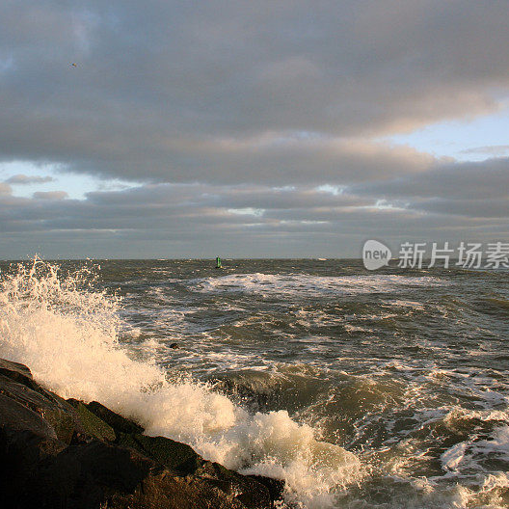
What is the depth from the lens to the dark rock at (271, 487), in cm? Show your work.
Edge pixels: (246, 476), (285, 484)
Physical span across the view ≈ 35.7 cm
Span in pixels = √((285 − 246)² + (484 − 476)²) = 40 px
Focal length ≈ 470 px
Distance = focal length × physical span / span in pixels = 470 × 35.7 / 40 = 419.5 cm
